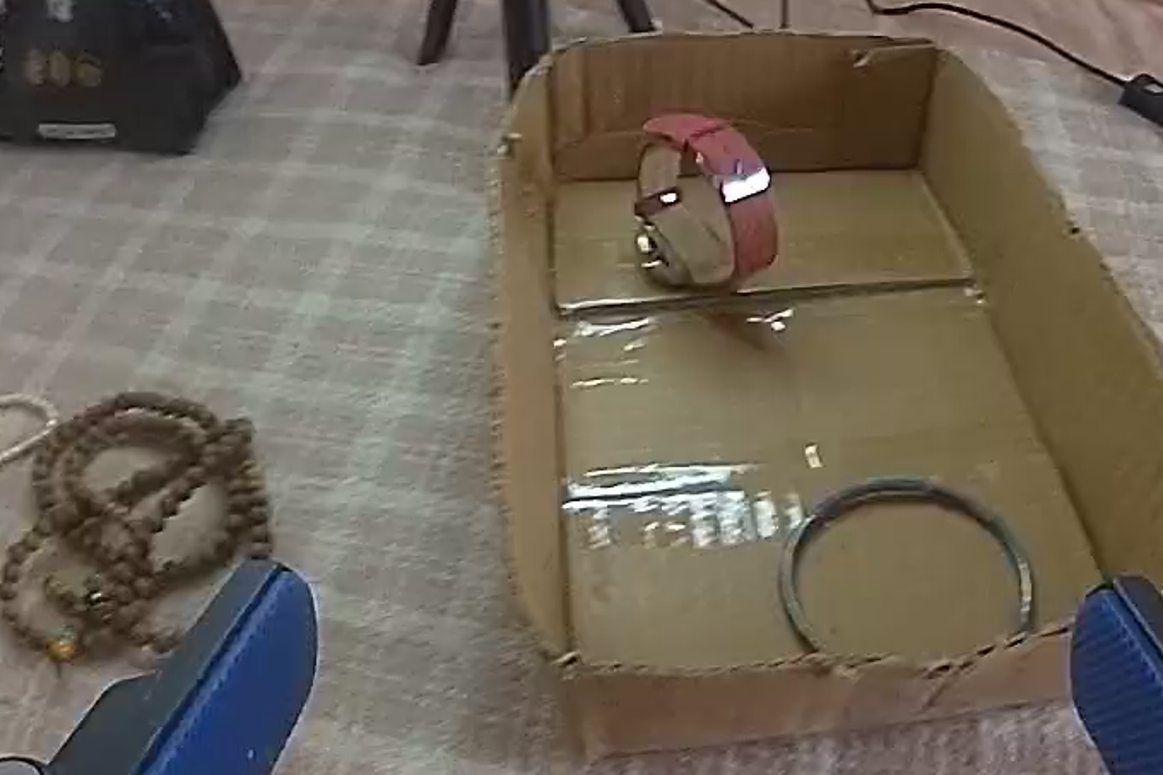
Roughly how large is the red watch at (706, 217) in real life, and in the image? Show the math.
Actual size ≈ 6.1 cm
Edges: (706, 117), (706, 291)
Size in pixels = 291 − 117 = 174 px
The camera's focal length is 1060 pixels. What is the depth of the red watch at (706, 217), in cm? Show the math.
Distance from the camera = focal length × actual size ÷ size in pixels = 1060 × 6.1 ÷ 174 = 37.2 cm
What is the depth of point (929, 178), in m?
0.423
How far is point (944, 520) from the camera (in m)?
0.297
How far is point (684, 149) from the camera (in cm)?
34.4
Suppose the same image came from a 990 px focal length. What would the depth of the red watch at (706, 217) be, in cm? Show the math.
Distance from the camera = focal length × actual size ÷ size in pixels = 990 × 6.1 ÷ 174 = 34.7 cm
